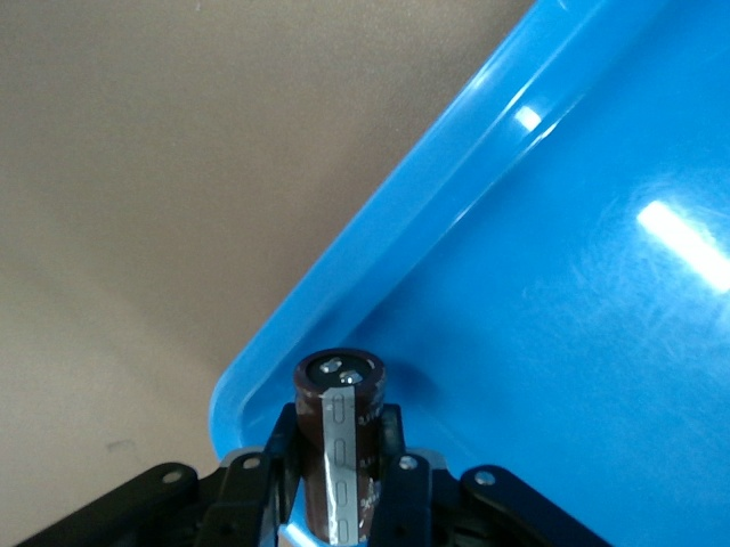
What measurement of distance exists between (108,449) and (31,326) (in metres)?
0.07

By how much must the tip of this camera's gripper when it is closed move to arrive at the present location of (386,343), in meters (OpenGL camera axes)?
(0.017, 0.038, -0.003)

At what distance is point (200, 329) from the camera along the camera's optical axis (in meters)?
0.20

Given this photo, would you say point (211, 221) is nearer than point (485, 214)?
No

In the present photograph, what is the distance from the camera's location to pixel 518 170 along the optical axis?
14.0 cm

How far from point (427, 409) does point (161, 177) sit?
5.65 inches

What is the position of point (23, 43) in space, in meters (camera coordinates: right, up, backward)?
(-0.147, 0.100, -0.187)

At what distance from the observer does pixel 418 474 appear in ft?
0.37

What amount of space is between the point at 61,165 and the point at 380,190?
0.524 feet

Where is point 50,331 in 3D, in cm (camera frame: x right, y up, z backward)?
(-16.1, -2.7, -22.2)

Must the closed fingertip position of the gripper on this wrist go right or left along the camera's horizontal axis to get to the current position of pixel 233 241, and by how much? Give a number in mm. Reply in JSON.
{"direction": "left", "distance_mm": 45}

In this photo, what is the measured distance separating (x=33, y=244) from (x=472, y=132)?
0.21 meters

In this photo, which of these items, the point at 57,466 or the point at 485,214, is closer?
the point at 485,214

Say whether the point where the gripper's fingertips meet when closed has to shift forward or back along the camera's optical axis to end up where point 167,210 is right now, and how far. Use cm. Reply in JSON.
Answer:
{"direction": "forward", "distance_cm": 2.2}

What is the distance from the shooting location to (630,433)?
0.15 m

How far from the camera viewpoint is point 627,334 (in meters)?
0.14

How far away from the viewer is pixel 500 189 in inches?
5.61

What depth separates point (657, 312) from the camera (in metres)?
0.14

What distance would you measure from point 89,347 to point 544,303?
210mm

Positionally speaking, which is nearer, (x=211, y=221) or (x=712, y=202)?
(x=712, y=202)

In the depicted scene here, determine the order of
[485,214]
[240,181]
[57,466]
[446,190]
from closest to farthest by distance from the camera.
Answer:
1. [446,190]
2. [485,214]
3. [240,181]
4. [57,466]

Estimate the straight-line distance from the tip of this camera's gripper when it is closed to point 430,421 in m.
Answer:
0.04

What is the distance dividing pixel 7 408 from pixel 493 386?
0.26 m

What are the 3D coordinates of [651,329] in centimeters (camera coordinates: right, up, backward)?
(9.1, -1.7, -14.1)

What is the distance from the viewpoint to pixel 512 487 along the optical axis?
4.19 inches

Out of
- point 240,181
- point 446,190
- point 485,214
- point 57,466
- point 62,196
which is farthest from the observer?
point 57,466

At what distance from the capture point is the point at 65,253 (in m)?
0.21
